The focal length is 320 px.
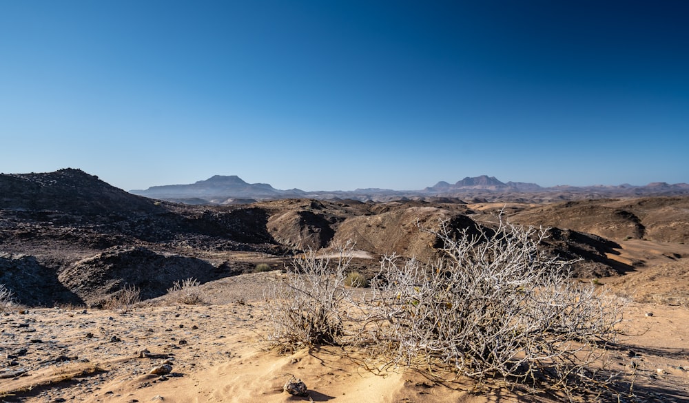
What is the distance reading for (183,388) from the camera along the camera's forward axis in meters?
3.05

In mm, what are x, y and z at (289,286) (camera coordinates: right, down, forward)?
(-683, 1066, 3971)

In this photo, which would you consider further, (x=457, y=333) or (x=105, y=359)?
(x=105, y=359)

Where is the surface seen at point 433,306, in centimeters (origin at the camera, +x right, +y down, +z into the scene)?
(81, 97, 292)

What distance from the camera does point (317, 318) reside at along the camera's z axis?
3.95m

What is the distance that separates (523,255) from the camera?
121 inches

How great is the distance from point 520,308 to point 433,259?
640 inches

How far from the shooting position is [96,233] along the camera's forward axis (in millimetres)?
18844

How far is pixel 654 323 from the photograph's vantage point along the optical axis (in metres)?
6.79

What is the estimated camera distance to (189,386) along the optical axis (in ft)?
10.2

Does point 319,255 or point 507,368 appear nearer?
point 507,368

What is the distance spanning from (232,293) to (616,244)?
1239 inches

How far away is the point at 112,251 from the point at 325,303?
45.9 ft

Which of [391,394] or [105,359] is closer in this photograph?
[391,394]

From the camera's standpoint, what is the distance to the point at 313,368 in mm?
3332

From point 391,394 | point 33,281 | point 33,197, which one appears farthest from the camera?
point 33,197

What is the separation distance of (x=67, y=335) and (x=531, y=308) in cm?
625

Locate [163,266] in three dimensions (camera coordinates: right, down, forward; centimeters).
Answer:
(-800, 286, 1407)

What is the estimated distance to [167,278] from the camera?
533 inches

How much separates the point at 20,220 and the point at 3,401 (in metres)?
24.5

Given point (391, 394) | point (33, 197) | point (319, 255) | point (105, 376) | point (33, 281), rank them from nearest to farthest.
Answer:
1. point (391, 394)
2. point (105, 376)
3. point (33, 281)
4. point (319, 255)
5. point (33, 197)

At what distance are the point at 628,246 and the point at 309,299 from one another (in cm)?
3361

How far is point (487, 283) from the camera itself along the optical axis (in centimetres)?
291
